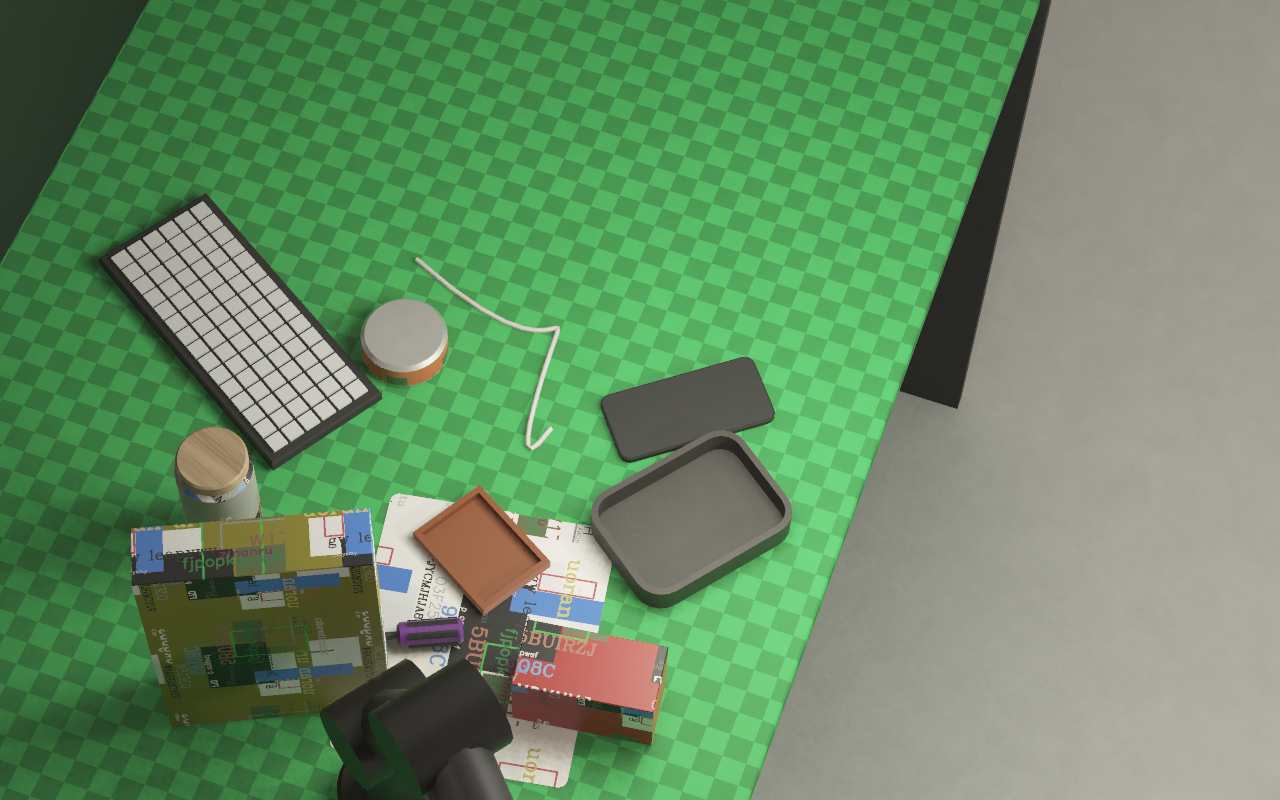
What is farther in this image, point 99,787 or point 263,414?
point 263,414

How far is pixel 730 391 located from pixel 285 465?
1.438 ft

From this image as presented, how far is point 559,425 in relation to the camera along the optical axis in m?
2.841

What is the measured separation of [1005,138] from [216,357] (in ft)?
3.320

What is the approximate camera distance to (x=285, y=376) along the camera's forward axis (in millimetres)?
2844

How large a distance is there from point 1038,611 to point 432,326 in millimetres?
1182

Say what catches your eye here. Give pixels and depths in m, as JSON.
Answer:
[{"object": "tray", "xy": [481, 549], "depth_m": 2.766}]

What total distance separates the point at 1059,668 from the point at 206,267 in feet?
4.364

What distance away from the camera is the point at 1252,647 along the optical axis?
3.714 metres

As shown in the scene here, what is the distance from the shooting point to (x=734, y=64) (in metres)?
3.069

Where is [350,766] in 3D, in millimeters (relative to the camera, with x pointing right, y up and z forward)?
(-248, -314, 2498)

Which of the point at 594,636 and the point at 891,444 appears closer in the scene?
the point at 594,636

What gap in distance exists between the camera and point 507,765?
2657mm

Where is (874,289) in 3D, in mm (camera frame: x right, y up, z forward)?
(235, 111, 2929)

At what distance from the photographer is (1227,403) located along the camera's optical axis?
3897 millimetres

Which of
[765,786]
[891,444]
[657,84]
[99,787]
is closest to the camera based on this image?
[99,787]

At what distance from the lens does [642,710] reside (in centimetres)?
260.9

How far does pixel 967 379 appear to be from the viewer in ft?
12.822
